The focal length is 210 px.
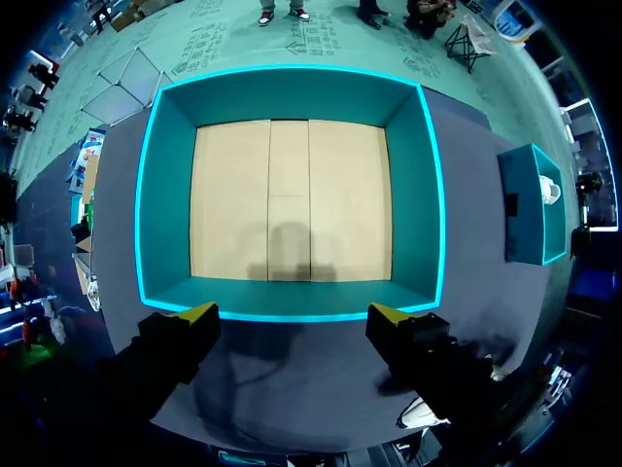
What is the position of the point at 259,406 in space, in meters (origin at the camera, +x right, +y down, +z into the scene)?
(-0.097, 0.396, 0.338)

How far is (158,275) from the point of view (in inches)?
9.00

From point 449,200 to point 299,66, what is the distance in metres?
0.371

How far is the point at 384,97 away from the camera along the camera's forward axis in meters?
0.240

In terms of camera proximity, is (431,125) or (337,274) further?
(337,274)

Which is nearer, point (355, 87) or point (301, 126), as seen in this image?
point (355, 87)

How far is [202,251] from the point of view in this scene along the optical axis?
326mm

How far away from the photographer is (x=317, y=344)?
340 millimetres

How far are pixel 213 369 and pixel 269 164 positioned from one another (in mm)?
422

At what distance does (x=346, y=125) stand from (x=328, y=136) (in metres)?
0.042

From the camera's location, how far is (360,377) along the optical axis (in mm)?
344

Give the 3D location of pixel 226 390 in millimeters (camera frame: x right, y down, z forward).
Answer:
(-169, 352, 336)

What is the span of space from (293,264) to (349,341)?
0.187 meters

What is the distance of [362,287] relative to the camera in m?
0.294

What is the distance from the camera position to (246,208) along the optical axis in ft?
1.072

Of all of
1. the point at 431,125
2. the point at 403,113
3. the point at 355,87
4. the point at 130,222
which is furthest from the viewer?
the point at 130,222

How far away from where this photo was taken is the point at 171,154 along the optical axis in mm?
252

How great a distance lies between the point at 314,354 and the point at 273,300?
187mm

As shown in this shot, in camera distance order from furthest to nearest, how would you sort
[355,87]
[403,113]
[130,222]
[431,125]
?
1. [130,222]
2. [403,113]
3. [355,87]
4. [431,125]

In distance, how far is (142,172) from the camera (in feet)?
0.623

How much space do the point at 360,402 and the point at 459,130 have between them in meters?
0.687

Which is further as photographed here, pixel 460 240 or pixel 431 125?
pixel 460 240

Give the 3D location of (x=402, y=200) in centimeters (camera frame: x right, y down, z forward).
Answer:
(15.8, -5.0, 29.5)
